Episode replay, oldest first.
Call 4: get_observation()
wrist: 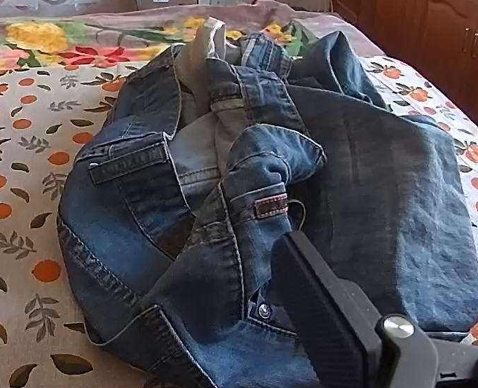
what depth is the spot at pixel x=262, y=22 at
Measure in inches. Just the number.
54.6
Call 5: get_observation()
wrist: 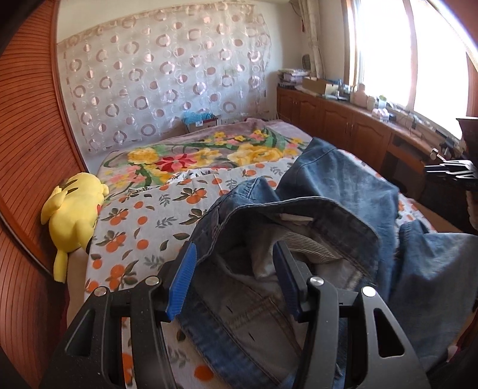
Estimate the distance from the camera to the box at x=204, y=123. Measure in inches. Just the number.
64.6
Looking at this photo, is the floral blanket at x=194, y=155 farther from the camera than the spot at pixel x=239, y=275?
yes
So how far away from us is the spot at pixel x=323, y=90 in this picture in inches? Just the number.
52.5
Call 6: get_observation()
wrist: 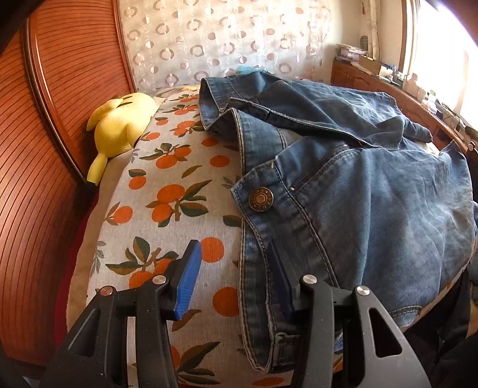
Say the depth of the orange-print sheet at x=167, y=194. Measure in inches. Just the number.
6.3
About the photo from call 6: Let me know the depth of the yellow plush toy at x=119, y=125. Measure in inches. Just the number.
18.4
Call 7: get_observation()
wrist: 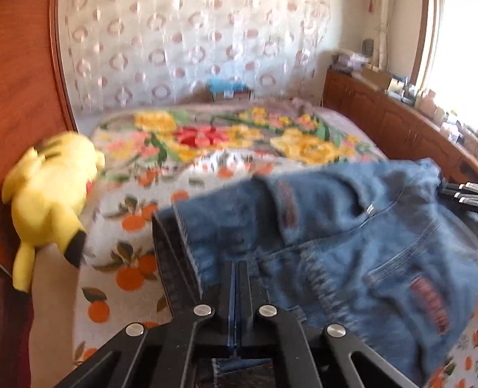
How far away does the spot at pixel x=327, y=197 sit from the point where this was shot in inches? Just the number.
6.9
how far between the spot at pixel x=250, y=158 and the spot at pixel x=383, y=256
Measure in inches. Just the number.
21.1
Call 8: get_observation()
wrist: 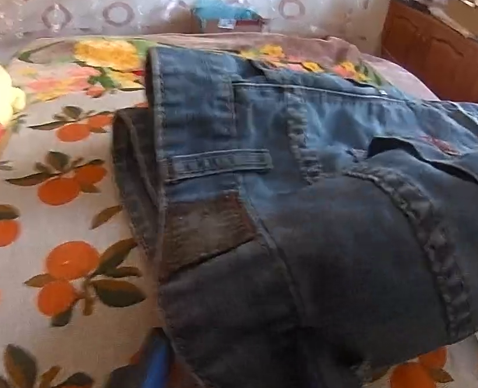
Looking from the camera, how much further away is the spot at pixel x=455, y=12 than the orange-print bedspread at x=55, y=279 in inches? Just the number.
51.0
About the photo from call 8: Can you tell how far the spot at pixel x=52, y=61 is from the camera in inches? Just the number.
34.1
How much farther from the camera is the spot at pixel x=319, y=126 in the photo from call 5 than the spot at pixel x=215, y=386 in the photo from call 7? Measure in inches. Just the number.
55.6
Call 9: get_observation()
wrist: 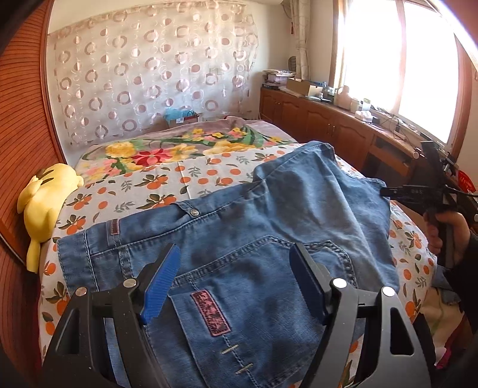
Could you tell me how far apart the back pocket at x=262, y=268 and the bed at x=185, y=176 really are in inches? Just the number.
9.1
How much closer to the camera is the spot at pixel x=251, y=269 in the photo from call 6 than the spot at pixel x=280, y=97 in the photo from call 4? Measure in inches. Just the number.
9.8
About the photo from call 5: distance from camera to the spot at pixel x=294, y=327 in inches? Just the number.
6.0
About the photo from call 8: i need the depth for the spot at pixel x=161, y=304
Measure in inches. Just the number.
4.6
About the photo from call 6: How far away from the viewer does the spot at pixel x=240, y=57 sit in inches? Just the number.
57.2
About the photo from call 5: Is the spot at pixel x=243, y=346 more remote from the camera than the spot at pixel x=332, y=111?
no
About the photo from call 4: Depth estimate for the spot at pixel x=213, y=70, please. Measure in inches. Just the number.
14.7
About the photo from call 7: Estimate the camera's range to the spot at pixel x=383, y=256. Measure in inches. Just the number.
5.6
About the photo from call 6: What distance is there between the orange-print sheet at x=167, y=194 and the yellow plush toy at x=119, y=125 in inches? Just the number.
19.2
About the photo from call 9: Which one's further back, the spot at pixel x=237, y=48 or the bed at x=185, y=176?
spot at pixel x=237, y=48
